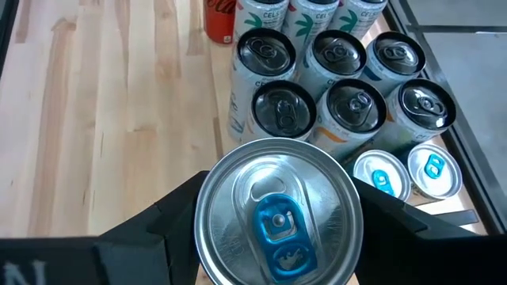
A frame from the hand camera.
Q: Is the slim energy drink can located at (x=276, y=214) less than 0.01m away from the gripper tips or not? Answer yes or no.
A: no
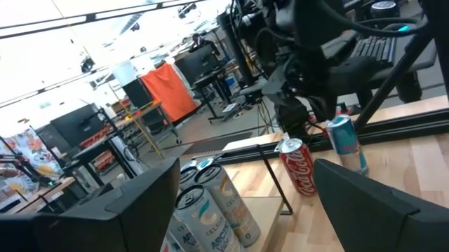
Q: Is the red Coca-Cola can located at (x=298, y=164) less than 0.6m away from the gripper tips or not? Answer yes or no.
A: yes
